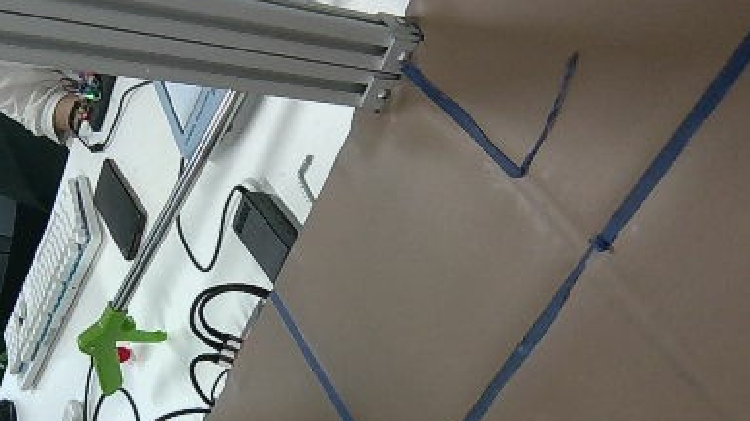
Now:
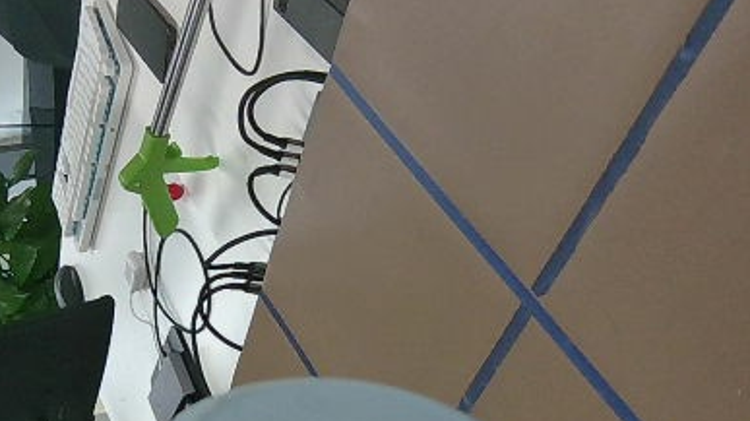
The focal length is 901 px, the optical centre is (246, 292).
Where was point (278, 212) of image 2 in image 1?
[212, 394]
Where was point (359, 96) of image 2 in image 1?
[290, 318]
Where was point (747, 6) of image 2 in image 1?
[561, 328]
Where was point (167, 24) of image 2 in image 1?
[138, 211]
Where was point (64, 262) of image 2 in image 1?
[4, 396]
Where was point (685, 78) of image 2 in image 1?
[520, 367]
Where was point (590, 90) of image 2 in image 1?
[457, 359]
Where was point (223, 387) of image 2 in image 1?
out of view
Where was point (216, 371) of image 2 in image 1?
out of view
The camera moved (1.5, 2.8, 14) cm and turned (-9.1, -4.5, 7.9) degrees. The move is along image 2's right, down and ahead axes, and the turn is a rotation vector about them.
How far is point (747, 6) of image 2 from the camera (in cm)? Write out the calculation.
In image 1: (561, 328)
Lens distortion: small
Corrected for the turn = (561, 328) rotated by (9.1, 4.5, -7.9) degrees = (638, 133)
Shift in y = 133 - 6 = 127 px
Pixels from centre = 133 - 292 = -159 px
Depth = (focal length * move down - pixels from centre * move ahead) / shift = (901 * 2.8 - (-159) * 14) / 127 = (2522.8 - (-2226)) / 127 = 4748.8 / 127 = 37.4 cm
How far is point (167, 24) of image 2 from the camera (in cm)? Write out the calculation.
In image 1: (138, 211)
Lens distortion: small
Corrected for the turn = (138, 211) rotated by (9.1, 4.5, -7.9) degrees = (187, 76)
Shift in y = 76 - 24 = 52 px
Pixels from centre = 76 - 292 = -216 px
Depth = (focal length * move down - pixels from centre * move ahead) / shift = (901 * 2.8 - (-216) * 14) / 52 = (2522.8 - (-3024)) / 52 = 5546.8 / 52 = 106.7 cm
